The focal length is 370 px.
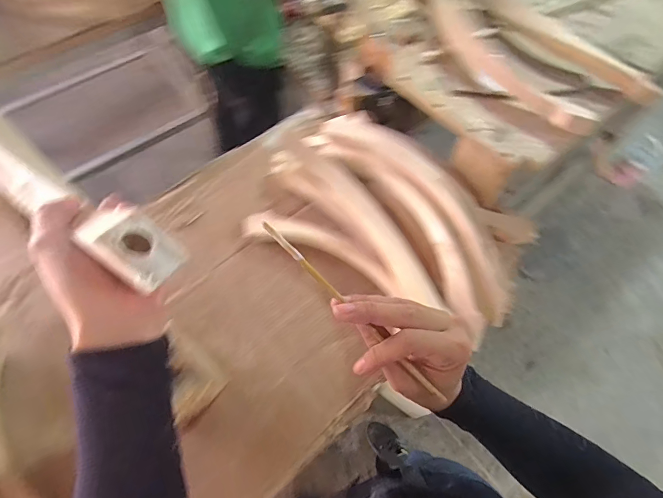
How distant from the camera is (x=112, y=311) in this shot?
10.23 inches

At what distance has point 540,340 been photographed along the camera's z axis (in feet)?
4.79

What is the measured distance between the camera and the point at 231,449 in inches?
24.63

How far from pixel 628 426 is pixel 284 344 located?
1.40 meters

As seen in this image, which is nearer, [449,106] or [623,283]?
[449,106]

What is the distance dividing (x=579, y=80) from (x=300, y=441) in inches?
35.04

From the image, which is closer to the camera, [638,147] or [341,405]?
[341,405]

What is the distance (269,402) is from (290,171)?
0.46m

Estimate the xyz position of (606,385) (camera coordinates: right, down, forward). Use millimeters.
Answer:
(1072, 534, 1340)

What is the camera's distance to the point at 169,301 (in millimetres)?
739

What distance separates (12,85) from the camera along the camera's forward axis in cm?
127.3

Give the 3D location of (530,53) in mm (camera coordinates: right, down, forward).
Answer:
(432, -420, 791)

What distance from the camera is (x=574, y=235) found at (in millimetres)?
1801

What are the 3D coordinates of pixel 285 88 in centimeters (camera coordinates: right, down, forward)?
(-14.1, -50.9, 122.4)

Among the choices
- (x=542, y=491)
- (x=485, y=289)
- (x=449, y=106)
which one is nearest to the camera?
(x=542, y=491)

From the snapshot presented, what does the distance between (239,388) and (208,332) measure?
4.64 inches

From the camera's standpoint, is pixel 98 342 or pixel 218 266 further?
pixel 218 266

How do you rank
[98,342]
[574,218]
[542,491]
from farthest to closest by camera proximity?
[574,218] > [542,491] > [98,342]

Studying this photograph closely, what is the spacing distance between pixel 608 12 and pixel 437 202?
0.72 metres

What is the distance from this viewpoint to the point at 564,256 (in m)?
1.65

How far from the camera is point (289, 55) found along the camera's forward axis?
42.63 inches

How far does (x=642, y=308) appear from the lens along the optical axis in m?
1.51

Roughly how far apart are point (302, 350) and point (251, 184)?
0.41 meters
